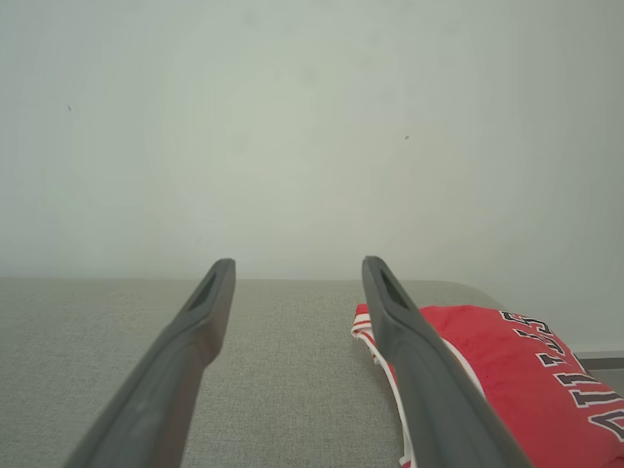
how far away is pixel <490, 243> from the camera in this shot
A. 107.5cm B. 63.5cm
B
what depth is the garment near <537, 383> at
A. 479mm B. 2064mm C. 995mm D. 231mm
D
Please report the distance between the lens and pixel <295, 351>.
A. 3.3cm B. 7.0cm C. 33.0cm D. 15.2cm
C
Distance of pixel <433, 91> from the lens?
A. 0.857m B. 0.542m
B
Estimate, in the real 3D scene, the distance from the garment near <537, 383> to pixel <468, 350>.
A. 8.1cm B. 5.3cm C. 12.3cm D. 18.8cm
B
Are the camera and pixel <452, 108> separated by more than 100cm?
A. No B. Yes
A
